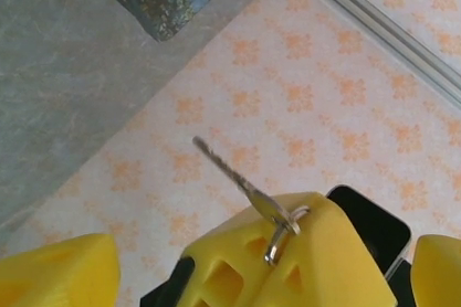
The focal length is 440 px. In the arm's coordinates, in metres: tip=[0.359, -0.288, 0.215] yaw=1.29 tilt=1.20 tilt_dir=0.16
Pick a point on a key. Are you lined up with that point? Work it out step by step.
Key: at (278, 216)
Spot straight below the gripper: (264, 254)
Error right in the image ~ 0.007 m
Error up in the image ~ -0.007 m (as if seen from straight overhead; perspective puts the point's pixel above the landing spot)
Image right, in the arm's axes = (cos(yaw), sin(yaw)) = (cos(1.29), sin(1.29)) = (0.277, 0.961)
Image up, in the arm's axes = (-sin(yaw), cos(yaw)) = (-0.961, 0.277)
Move = error right * image right + error up * image up = 0.007 * (0.277, 0.961) + (-0.007) * (-0.961, 0.277) = (0.009, 0.005) m
Goal = tip + move = (0.359, -0.288) + (0.009, 0.005) = (0.368, -0.283) m
Distance to move = sqrt(0.009**2 + 0.005**2) = 0.010 m
Lined up (within 0.02 m)? 0.010 < 0.02, so yes
